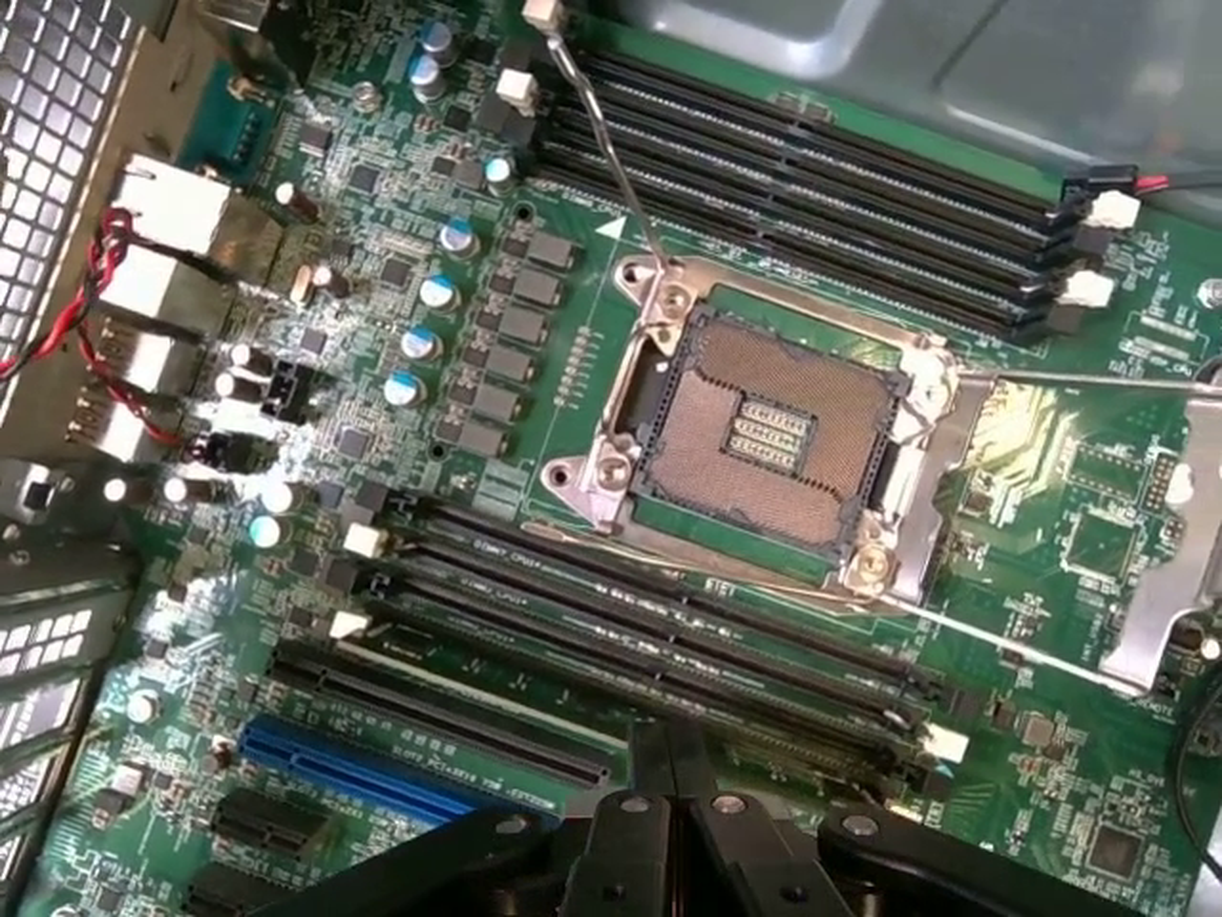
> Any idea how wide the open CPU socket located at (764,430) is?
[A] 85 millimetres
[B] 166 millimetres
[A]
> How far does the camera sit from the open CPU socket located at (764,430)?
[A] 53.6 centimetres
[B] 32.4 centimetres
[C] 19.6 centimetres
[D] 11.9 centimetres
[C]
